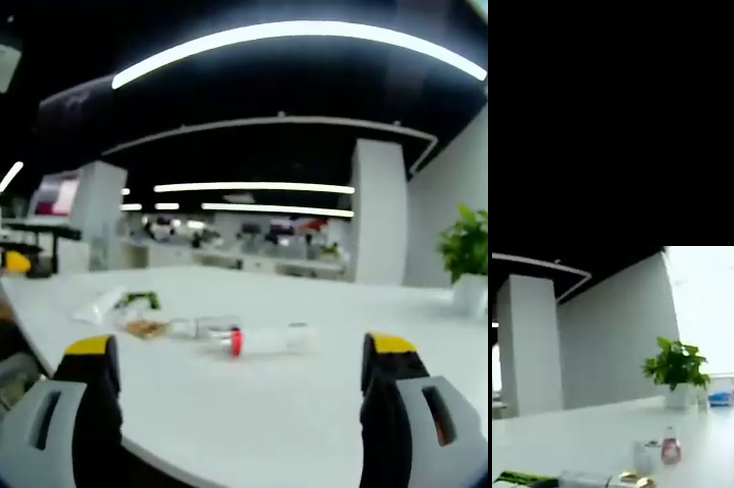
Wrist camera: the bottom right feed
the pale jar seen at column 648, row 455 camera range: 15.6 inches
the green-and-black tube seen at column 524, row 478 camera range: 13.1 inches
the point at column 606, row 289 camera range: 132.6 inches
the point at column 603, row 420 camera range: 36.9 inches
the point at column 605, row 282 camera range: 132.6 inches
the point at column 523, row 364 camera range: 109.1 inches
